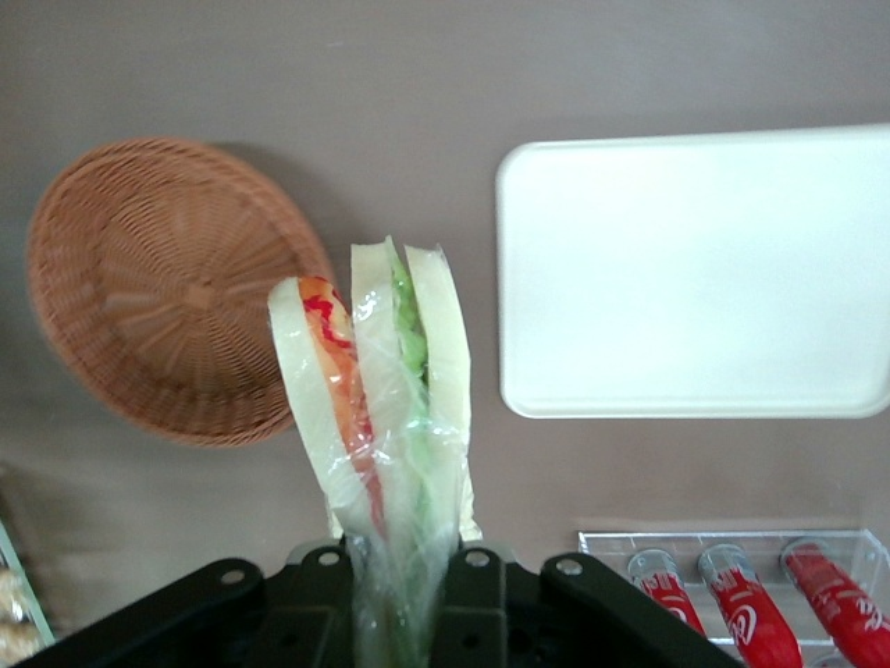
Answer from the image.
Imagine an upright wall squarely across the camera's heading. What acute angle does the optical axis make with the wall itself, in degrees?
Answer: 22
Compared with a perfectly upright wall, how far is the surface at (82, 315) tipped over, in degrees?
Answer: 32
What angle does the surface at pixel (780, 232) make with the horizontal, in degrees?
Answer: 1
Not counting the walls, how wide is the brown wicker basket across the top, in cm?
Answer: 26.9
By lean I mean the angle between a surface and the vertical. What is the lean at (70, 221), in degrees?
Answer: 31
